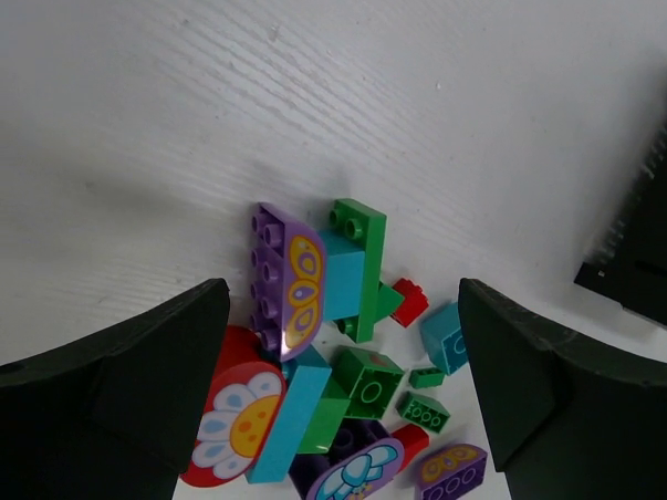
### To hold on to the purple brick at (454, 471) with a single half-width crop, which side should I cut away, left or right?
Left.

### Suppose a robot must pull the teal lego at (440, 333), not push it, so it ends up further off-centre in the image. Which side of the teal lego at (440, 333) should the gripper hold, left or right?
Right.

### Which way should the wrist camera pan, right or left, to bring the purple brick at (454, 471) to the middle of the image?
Right.

